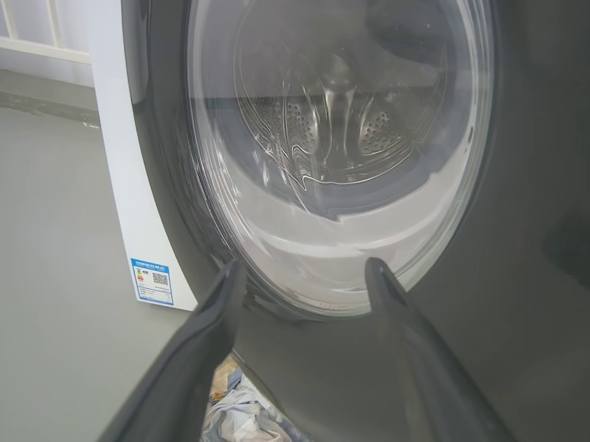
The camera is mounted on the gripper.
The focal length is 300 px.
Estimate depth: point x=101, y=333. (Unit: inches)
roughly 22 inches
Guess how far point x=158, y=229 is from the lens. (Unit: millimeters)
roughly 491 millimeters
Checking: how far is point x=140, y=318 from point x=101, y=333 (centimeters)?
roughly 6 centimeters
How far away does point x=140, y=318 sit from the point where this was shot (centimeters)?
roughly 59 centimeters
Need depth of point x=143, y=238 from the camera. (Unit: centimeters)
roughly 50 centimeters
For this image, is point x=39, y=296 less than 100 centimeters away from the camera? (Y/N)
Y
